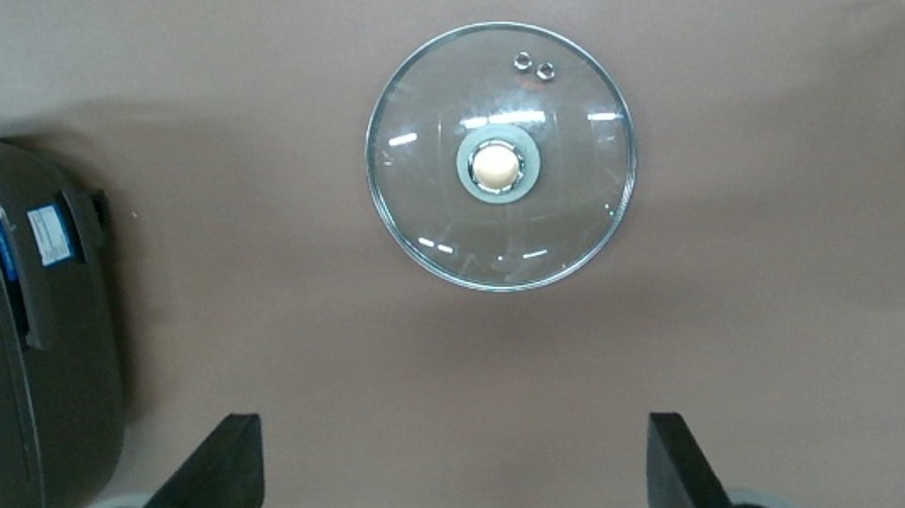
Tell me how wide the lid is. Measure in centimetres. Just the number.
23.7
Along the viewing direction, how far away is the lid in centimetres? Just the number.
54.0
